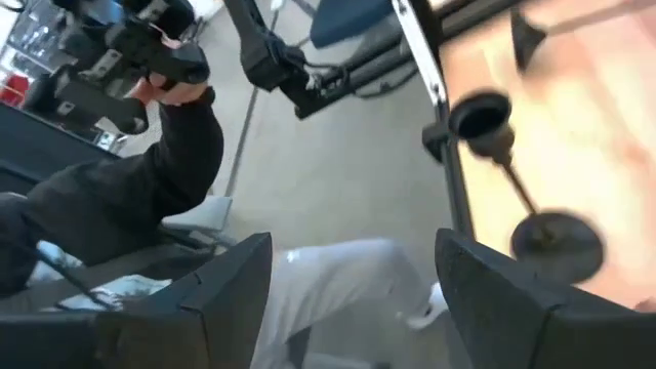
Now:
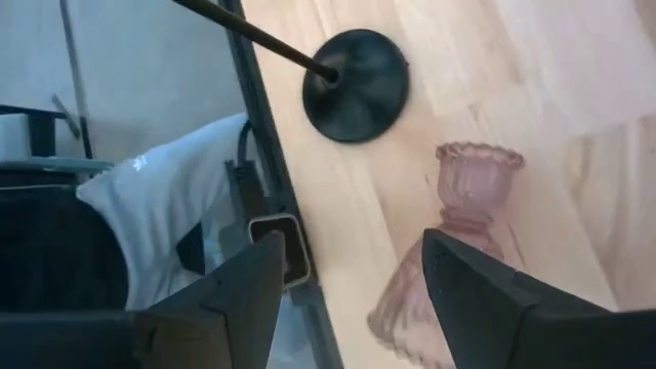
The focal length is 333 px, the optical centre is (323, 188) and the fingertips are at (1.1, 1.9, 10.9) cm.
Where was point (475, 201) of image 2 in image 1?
out of view
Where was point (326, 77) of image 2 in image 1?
[548, 235]
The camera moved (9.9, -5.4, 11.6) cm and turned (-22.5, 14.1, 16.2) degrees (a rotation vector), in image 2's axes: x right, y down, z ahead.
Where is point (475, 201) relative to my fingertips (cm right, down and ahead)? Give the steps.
Match in image 1: out of view, so can't triangulate
Depth: about 14.7 cm
Right of the camera = (x - centre x) * depth / focal length = (475 - 323) * 14.7 / 333 = 6.7 cm
Down from the camera = (y - centre y) * depth / focal length = (201 - 188) * 14.7 / 333 = 0.6 cm
From the fingertips = (right, down, depth) - fingertips = (6.7, 0.6, 14.7) - (1.1, 1.9, 10.9) = (5.6, -1.3, 3.8) cm
Between the fingers? no
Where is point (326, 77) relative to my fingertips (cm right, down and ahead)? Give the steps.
Match in image 1: (548, 235)
Lens distortion: small
Corrected for the turn = (548, 235) rotated by (22.5, -14.1, -16.2) degrees = (438, 55)
Shift in x = 438 - 326 = 112 px
Pixels from centre = 438 - 323 = 115 px
Depth = (focal length * move right - pixels from centre * move ahead) / shift = (333 * 9.9 - 115 * 11.6) / 112 = (3296.7 - 1334) / 112 = 1962.7 / 112 = 17.5 cm
Right of the camera = (x - centre x) * depth / focal length = (326 - 323) * 17.5 / 333 = 0.2 cm
Down from the camera = (y - centre y) * depth / focal length = (77 - 188) * 17.5 / 333 = -5.8 cm
From the fingertips = (right, down, depth) - fingertips = (0.2, -5.8, 17.5) - (1.1, 1.9, 10.9) = (-0.9, -7.7, 6.6) cm
Between the fingers? no
